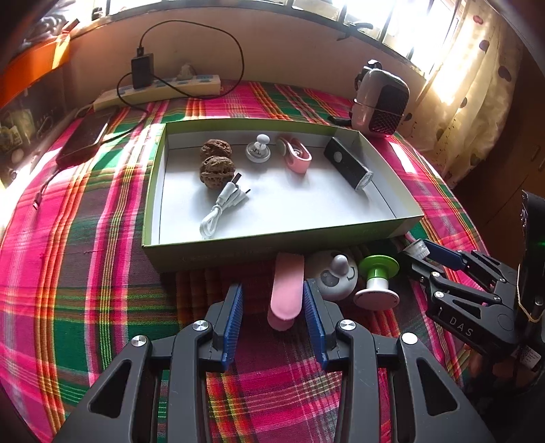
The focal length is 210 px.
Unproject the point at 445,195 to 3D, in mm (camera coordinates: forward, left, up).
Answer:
(298, -334, 69)

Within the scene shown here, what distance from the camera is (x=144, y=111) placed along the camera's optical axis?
255 millimetres

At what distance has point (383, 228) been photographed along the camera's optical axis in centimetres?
16.1

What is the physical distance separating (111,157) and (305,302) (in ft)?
0.829

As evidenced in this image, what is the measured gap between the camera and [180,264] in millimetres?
121

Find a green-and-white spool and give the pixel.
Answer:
(376, 283)

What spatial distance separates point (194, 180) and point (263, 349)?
0.151 m

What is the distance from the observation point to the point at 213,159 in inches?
6.25

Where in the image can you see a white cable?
(220, 207)

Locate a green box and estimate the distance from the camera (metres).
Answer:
(272, 249), 0.135 metres

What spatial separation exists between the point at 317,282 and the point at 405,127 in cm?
79.2

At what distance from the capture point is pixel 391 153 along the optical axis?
0.323m

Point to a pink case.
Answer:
(286,292)

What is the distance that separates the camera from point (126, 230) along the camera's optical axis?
0.457ft

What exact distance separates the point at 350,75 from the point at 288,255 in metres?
0.575

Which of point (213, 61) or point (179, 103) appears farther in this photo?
point (213, 61)

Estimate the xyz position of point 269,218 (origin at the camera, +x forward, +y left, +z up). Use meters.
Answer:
(0.172, 0.003, 0.010)

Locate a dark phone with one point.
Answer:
(86, 136)

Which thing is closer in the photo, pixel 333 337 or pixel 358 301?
pixel 333 337

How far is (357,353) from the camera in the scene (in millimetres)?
61

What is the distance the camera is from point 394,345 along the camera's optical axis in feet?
0.219

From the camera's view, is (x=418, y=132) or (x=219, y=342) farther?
(x=418, y=132)

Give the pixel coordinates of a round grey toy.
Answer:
[331, 274]
